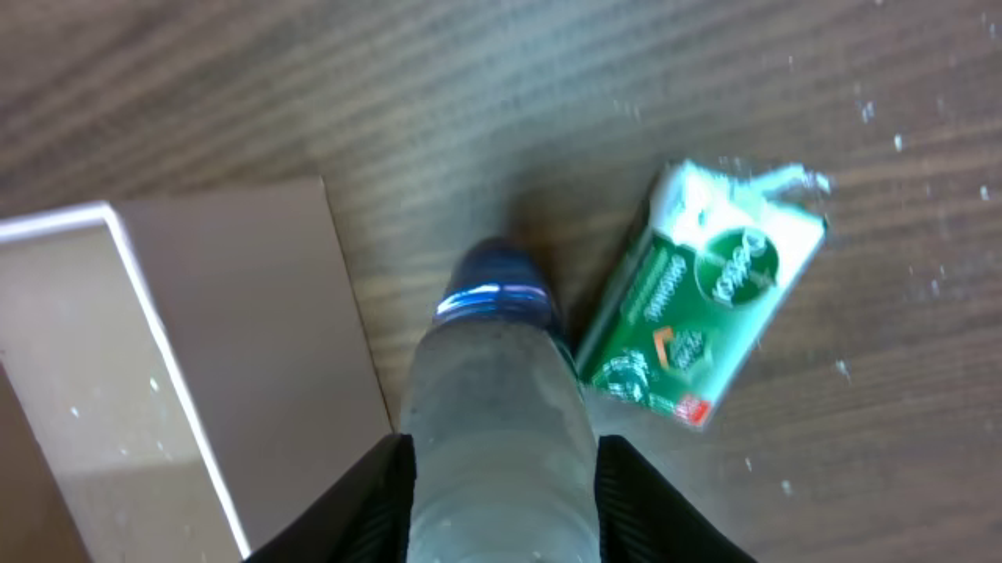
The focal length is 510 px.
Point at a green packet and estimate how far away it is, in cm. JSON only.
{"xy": [725, 244], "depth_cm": 16.9}
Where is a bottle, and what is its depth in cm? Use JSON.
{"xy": [495, 419], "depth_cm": 9.8}
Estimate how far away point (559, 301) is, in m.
0.210
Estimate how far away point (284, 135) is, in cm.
20.4
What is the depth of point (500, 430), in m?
0.095
